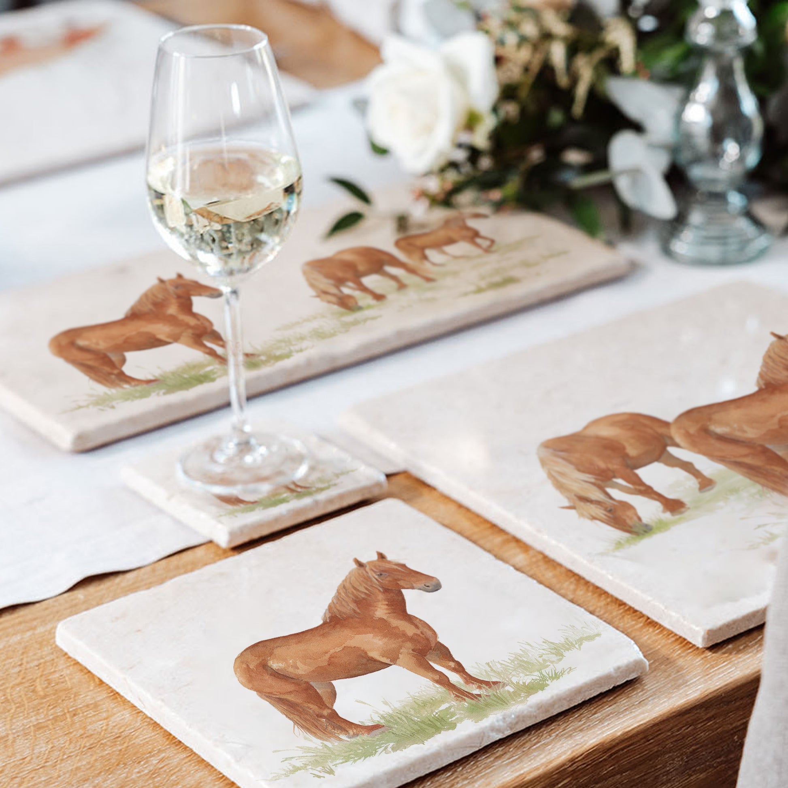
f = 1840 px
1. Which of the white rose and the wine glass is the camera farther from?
The white rose.
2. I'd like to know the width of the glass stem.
~8 mm.
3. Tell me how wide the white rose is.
~68 mm.
